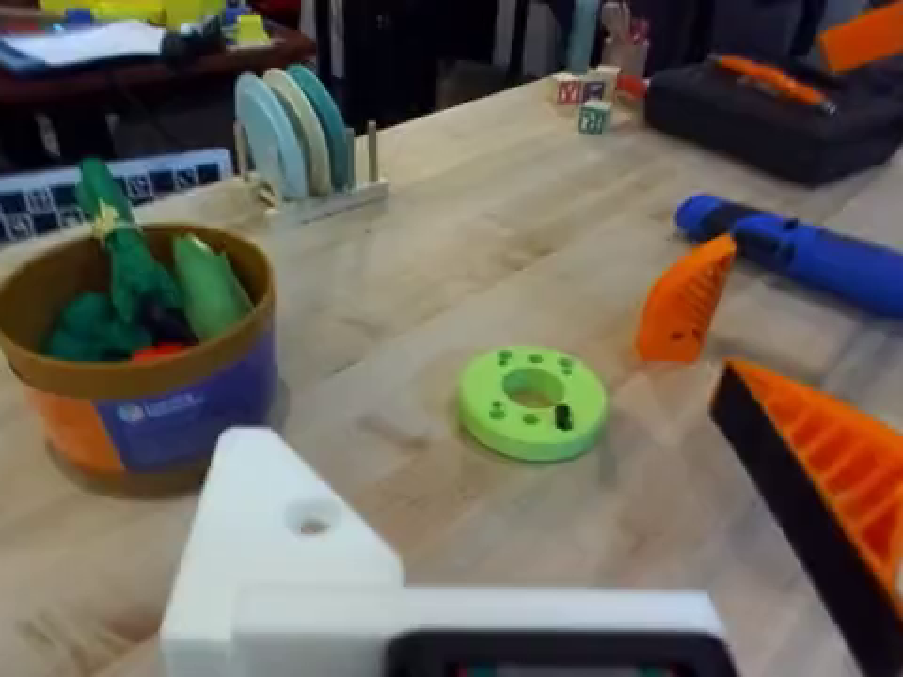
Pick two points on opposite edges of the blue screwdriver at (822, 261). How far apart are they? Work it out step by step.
Real size ≈ 4.6 cm
Opposite edges: (814, 288), (833, 231)
Size in pixels = √((833 − 814)² + (288 − 231)²) = 60 px
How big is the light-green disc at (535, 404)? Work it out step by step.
Real size ≈ 8.6 cm
Opposite edges: (459, 404), (606, 404)
Size in pixels = 606 − 459 = 147 px
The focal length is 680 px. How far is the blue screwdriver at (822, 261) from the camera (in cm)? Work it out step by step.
Depth = focal length × real size / size in pixels = 680 × 4.6 / 60 = 52.1 cm
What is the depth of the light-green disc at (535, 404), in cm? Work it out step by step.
Depth = focal length × real size / size in pixels = 680 × 8.6 / 147 = 39.8 cm
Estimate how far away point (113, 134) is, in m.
1.459
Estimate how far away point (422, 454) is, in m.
0.393
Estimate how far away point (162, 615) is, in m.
0.308
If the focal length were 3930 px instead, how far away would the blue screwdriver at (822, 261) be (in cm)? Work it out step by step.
Depth = focal length × real size / size in pixels = 3930 × 4.6 / 60 = 301.3 cm
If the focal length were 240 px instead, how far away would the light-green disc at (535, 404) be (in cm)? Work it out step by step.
Depth = focal length × real size / size in pixels = 240 × 8.6 / 147 = 14.0 cm
